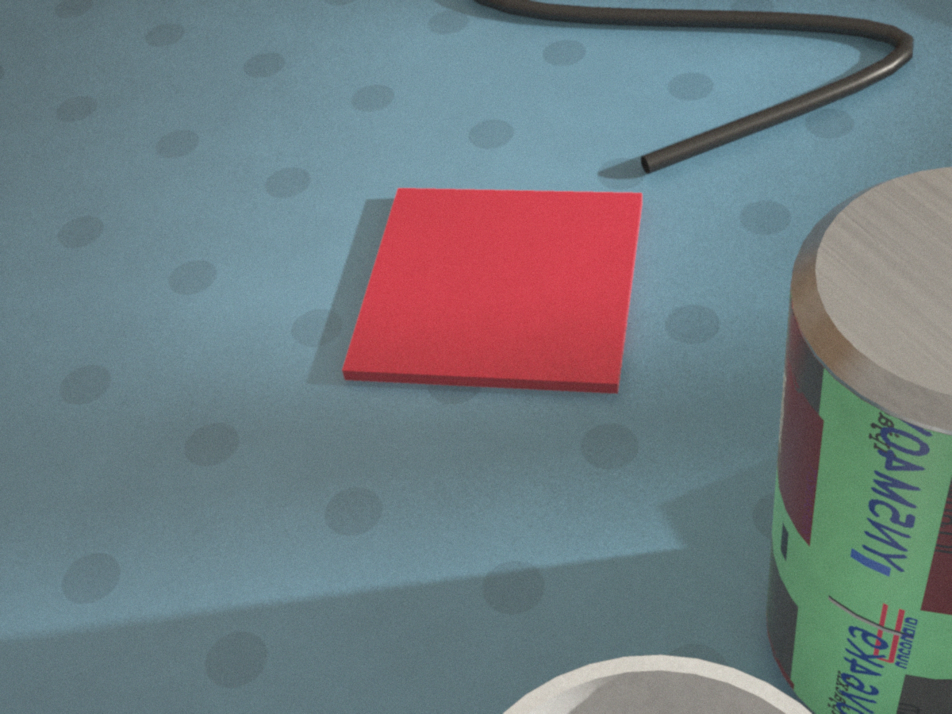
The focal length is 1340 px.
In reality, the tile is 8.2 cm wide.
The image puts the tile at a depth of 41.2 cm.
